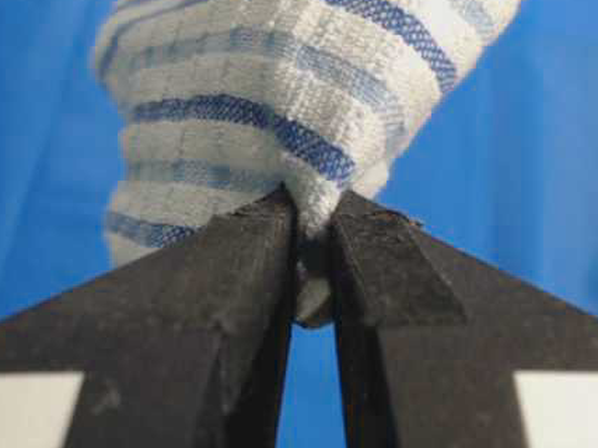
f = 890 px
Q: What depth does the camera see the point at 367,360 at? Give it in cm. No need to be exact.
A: 10 cm
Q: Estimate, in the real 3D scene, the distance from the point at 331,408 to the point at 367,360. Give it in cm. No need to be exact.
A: 39 cm
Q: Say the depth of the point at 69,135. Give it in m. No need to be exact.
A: 0.55 m
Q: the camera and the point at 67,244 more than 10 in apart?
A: Yes
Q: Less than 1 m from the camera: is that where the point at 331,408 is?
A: Yes
